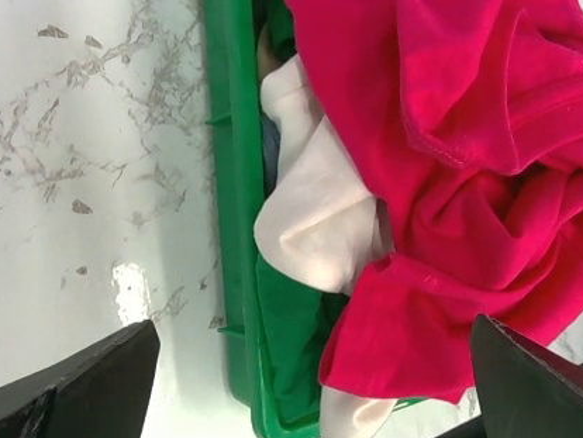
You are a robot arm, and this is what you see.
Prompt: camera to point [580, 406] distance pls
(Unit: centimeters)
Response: Roughly 8.1cm.

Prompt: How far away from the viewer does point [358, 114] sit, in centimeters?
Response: Roughly 25.6cm.

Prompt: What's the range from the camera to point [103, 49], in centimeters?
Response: Roughly 31.3cm.

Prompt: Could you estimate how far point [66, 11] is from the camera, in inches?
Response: Roughly 11.9in.

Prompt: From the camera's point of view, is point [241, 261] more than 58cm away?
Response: No.

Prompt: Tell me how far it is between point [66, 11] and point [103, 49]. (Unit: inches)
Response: Roughly 1.0in.

